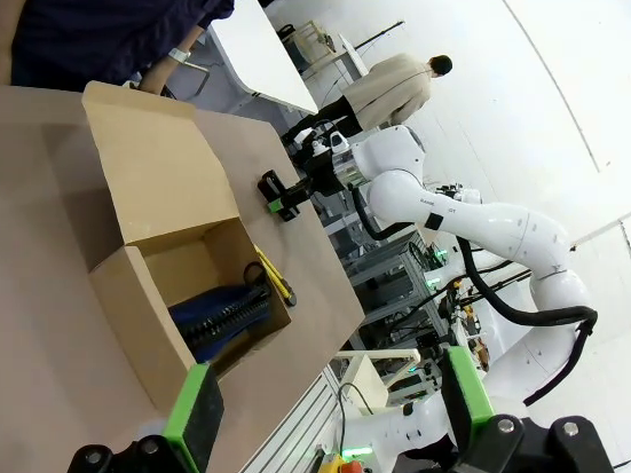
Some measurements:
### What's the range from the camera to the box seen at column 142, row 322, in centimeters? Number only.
42.0

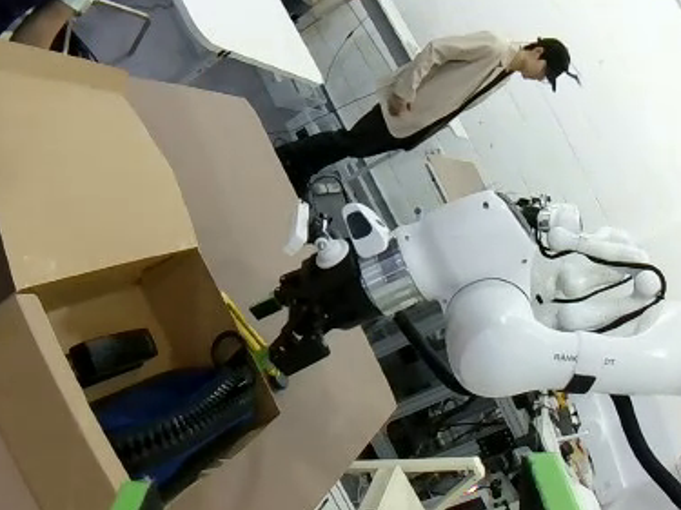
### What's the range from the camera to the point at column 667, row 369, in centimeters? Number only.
62.0

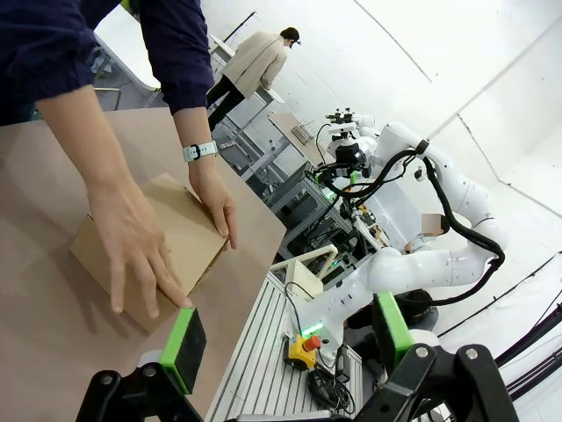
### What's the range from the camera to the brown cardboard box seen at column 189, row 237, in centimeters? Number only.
51.2

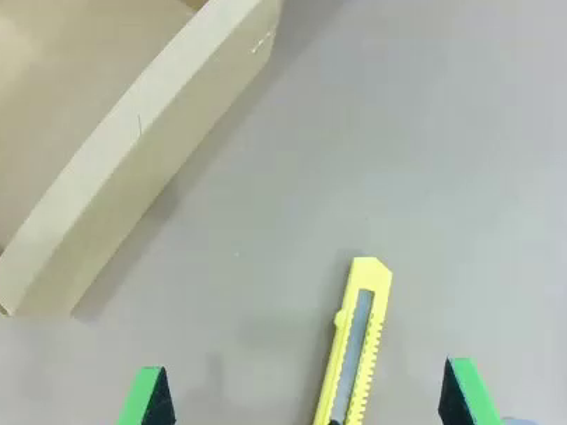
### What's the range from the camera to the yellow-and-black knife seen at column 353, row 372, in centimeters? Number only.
25.4

